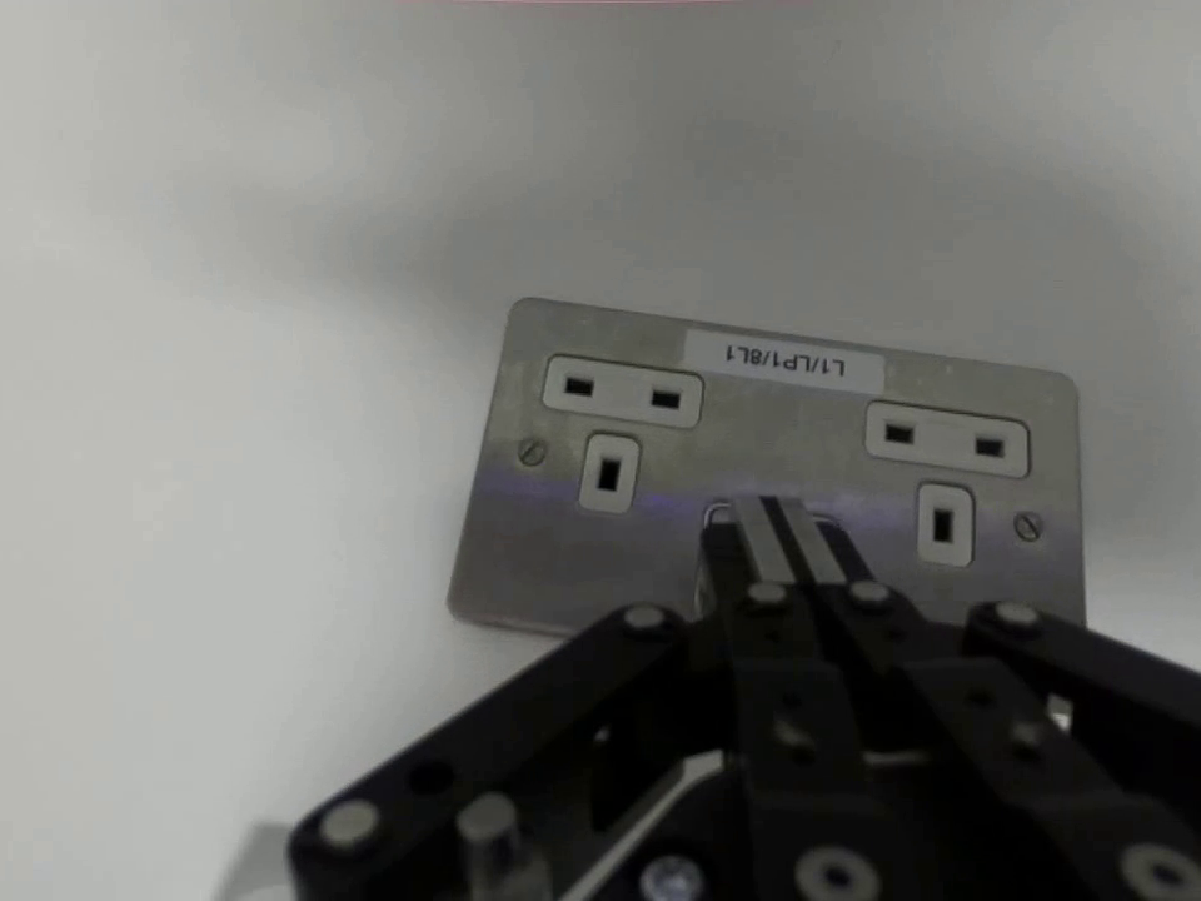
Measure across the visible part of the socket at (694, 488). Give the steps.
Physical span ≈ 14.6 cm
Edge pixels: (478, 457), (1082, 544)
Apparent span = √((1082 - 478)² + (544 - 457)²) = 610 px
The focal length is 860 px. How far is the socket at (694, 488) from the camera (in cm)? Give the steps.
Distance = focal length · physical span / apparent span = 860 · 14.6 / 610 = 20.6 cm
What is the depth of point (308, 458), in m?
0.212
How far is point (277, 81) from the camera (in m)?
0.254
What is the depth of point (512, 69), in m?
0.256
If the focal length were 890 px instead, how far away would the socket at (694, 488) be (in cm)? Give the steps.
Distance = focal length · physical span / apparent span = 890 · 14.6 / 610 = 21.3 cm
